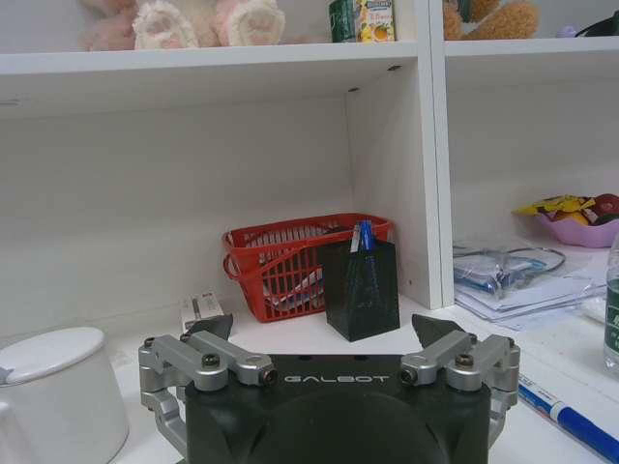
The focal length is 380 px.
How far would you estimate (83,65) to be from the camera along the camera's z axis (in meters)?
0.360

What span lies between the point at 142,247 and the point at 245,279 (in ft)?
0.750

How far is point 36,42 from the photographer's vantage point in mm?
541

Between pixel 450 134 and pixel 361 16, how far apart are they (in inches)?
14.06

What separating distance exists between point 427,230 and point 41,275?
1.924ft

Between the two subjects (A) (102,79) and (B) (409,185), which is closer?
(A) (102,79)

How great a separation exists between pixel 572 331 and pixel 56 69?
23.73 inches

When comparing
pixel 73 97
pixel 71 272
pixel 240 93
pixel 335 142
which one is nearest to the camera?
pixel 73 97

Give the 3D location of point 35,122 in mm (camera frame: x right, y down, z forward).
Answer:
(-400, -167, 557)

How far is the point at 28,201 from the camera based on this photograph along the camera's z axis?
0.570 meters

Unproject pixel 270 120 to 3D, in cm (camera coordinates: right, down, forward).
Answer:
(-6.0, -19.7, 65.1)

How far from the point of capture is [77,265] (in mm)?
602

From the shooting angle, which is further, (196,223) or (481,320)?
(196,223)

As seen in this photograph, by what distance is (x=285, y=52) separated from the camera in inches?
16.26

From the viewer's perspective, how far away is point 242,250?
0.493 metres

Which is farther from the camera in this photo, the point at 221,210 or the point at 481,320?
the point at 221,210

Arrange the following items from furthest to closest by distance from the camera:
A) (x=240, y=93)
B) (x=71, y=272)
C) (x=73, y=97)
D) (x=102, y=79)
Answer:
(x=71, y=272), (x=240, y=93), (x=73, y=97), (x=102, y=79)

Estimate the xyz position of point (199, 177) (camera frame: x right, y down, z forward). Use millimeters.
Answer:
(-176, -96, 632)

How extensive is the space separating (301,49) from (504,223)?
62.8 cm

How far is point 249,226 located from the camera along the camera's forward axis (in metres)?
0.666

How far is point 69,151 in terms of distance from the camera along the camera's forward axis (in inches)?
22.63

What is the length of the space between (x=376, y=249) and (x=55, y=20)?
560mm

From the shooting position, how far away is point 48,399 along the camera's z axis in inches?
10.46
